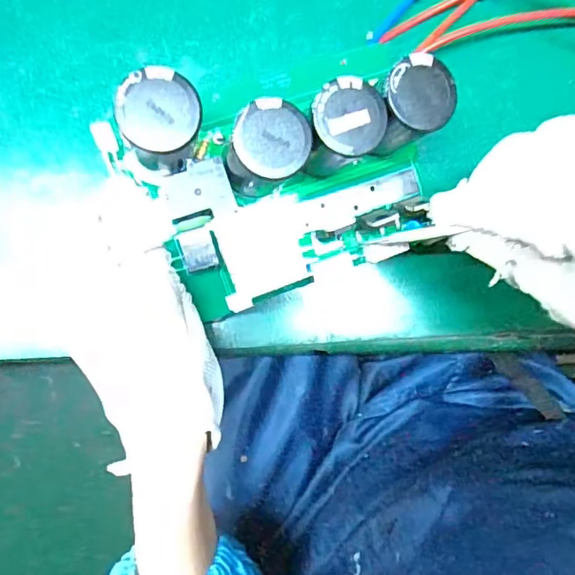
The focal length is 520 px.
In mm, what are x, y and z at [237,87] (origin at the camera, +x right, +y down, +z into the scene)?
(-26, -102, 267)

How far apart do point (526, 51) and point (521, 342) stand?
173 mm

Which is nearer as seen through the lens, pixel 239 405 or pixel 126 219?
pixel 126 219

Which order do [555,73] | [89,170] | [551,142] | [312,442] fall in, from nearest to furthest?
[551,142] < [89,170] < [555,73] < [312,442]

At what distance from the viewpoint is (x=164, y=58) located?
29.0 cm

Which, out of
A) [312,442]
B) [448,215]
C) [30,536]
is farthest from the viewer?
[30,536]

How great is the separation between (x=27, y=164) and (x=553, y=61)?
308 mm

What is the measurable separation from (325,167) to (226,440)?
20.0 centimetres

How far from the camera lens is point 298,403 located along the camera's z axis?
370mm

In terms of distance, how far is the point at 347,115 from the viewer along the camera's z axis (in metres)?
0.226

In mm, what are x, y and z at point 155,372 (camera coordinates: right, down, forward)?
(-59, 38, 235)

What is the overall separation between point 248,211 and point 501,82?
0.178 metres

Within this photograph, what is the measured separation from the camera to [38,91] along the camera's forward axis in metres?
0.281

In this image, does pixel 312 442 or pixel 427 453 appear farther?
pixel 312 442

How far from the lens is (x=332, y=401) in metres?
0.398

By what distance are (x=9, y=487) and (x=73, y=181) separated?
3.349ft

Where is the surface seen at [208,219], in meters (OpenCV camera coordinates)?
(-0.037, -0.032, 0.246)

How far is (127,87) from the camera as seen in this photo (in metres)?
0.205

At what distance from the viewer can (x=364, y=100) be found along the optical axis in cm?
22.6

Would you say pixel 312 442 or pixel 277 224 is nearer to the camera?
pixel 277 224

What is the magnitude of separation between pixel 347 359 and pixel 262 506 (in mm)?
122

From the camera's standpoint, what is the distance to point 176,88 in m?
0.208

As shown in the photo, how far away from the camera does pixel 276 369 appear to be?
357 millimetres
